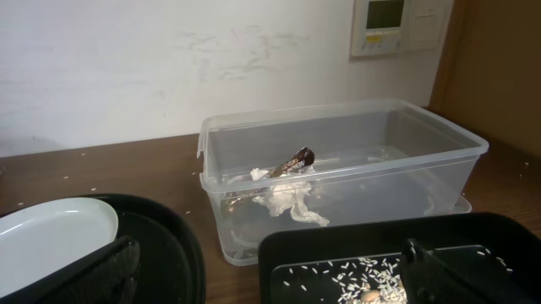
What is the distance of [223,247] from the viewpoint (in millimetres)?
310

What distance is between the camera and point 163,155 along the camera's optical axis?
1.755ft

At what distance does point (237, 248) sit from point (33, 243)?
0.241 meters

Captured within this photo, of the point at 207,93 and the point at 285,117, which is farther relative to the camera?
the point at 207,93

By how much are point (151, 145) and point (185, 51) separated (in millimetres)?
206

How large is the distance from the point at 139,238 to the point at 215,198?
14.6 centimetres

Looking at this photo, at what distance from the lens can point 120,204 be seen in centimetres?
37.0

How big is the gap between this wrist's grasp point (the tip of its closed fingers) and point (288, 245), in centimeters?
20.4

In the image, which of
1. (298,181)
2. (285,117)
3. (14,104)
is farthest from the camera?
(14,104)

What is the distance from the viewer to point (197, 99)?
0.585 meters

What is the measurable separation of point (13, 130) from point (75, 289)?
665 millimetres

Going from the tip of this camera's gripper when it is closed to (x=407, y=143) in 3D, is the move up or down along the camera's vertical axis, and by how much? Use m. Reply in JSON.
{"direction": "up", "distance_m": 0.047}

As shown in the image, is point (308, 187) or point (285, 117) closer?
point (308, 187)

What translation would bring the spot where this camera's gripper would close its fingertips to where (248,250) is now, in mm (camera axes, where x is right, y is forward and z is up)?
(-22, 214, -77)

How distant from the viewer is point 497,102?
55.2 centimetres

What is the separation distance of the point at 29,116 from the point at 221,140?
1.366 ft

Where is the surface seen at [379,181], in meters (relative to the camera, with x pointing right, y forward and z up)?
(0.122, 0.298, -0.033)

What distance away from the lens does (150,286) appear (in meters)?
0.278

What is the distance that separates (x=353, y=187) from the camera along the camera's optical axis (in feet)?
0.965

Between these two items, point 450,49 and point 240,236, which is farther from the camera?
point 450,49

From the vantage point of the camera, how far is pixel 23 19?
46.5 centimetres

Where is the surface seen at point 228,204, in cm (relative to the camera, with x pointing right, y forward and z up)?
(-3.9, 27.2, -5.3)

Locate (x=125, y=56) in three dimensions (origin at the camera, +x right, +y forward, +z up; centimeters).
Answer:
(-27.2, 52.0, 18.2)

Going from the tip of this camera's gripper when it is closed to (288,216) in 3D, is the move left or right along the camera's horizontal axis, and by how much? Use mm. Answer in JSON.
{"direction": "right", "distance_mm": 23}

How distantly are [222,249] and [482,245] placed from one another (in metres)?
0.296

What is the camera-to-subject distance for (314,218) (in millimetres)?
312

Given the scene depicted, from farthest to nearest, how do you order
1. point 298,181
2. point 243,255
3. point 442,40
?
point 442,40 → point 243,255 → point 298,181
